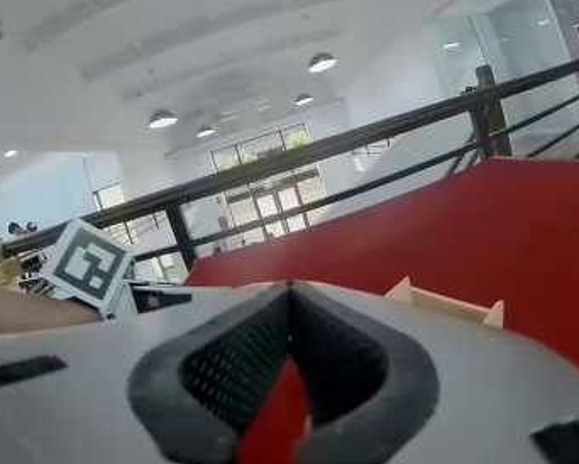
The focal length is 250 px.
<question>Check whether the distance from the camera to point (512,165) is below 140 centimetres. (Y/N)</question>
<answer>Y</answer>
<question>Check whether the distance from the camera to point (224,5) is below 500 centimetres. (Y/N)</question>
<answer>Y</answer>
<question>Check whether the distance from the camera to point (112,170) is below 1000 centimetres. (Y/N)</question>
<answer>Y</answer>
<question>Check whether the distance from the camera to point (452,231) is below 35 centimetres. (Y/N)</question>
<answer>N</answer>
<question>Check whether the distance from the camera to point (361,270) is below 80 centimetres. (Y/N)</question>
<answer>Y</answer>
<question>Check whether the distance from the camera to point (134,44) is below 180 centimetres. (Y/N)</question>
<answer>N</answer>
